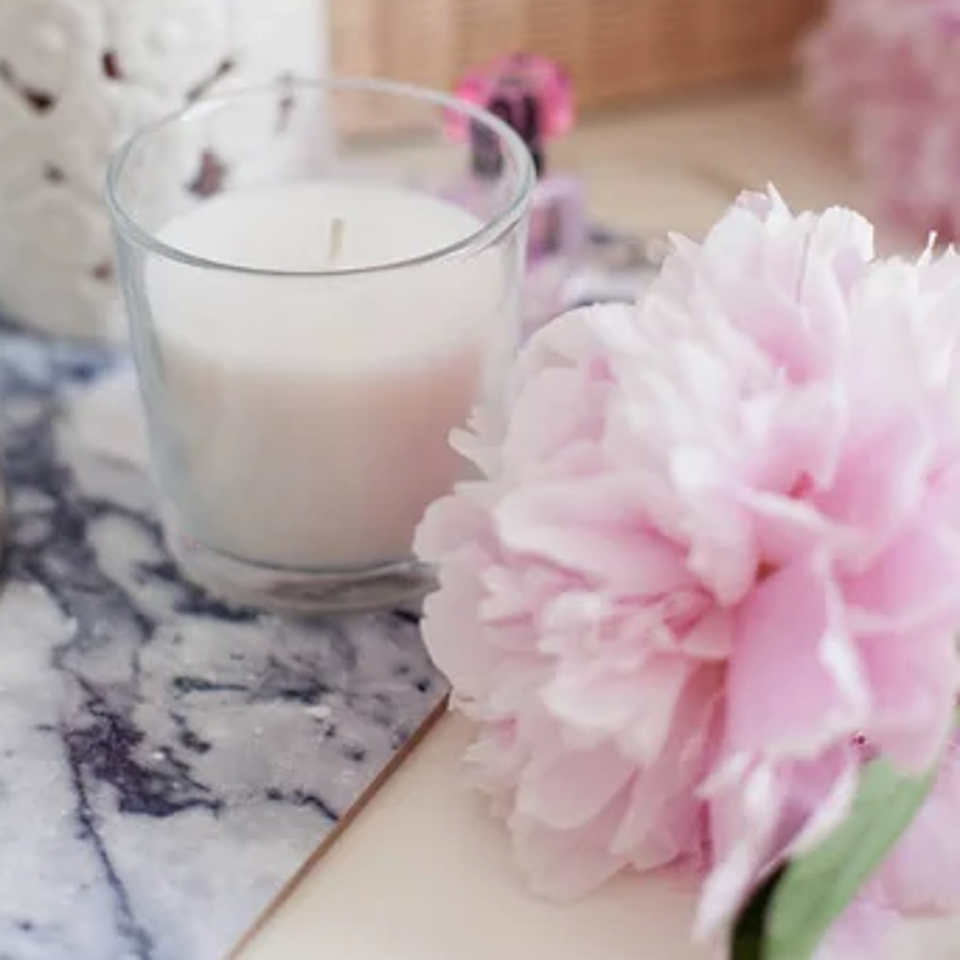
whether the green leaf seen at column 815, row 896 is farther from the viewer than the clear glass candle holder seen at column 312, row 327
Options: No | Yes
No
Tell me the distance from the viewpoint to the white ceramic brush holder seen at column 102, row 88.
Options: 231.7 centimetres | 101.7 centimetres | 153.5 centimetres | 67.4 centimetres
67.4 centimetres
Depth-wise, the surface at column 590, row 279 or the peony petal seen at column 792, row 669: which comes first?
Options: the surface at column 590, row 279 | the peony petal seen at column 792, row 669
the peony petal seen at column 792, row 669
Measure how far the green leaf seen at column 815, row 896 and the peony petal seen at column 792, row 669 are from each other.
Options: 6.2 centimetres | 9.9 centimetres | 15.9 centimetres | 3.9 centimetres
3.9 centimetres
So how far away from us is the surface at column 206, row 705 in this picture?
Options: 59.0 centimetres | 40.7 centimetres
59.0 centimetres
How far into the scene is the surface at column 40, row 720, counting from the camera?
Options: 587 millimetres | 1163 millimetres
587 millimetres
